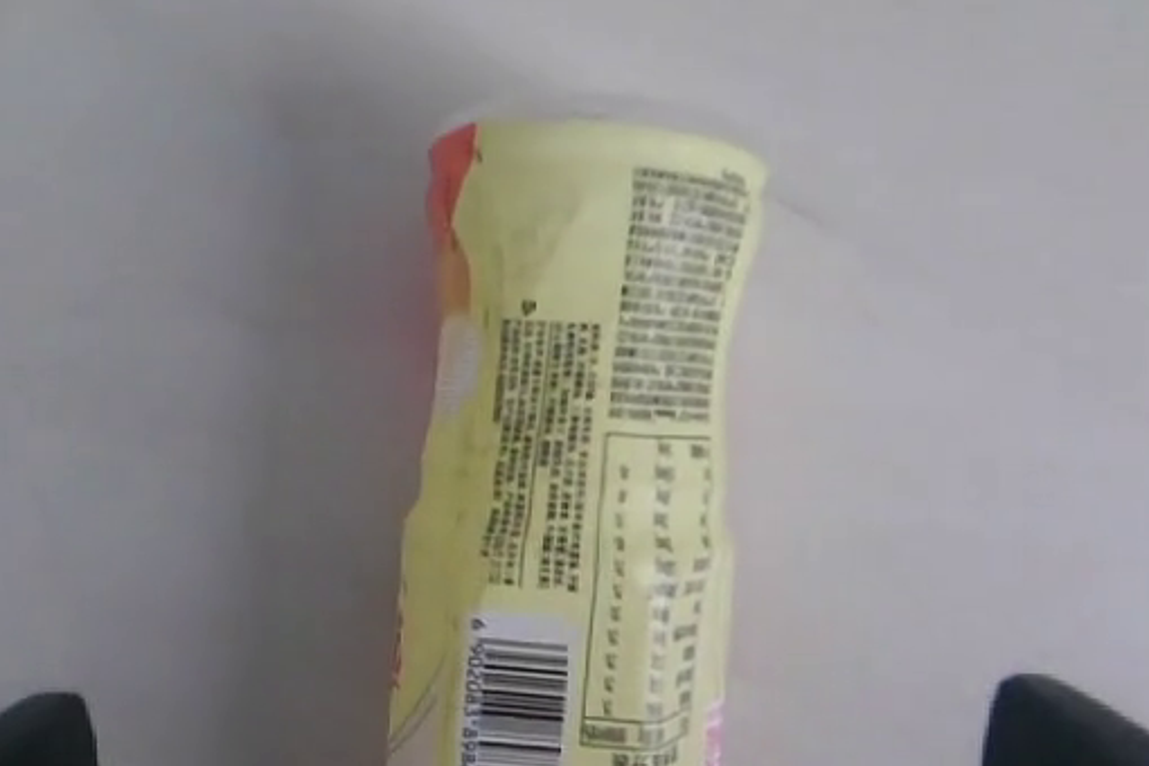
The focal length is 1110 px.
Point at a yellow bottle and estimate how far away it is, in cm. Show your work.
Position in the image: (555, 746)
Opposite edges: (405, 568), (728, 593)
Span in the image = √((728 − 405)² + (593 − 568)²) = 324 px
Actual span ≈ 6.0 cm
Distance from the camera = focal length × actual span ÷ span in the image = 1110 × 6.0 ÷ 324 = 20.6 cm
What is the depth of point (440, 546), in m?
0.189
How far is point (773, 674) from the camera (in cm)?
25.0
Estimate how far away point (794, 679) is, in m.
0.250
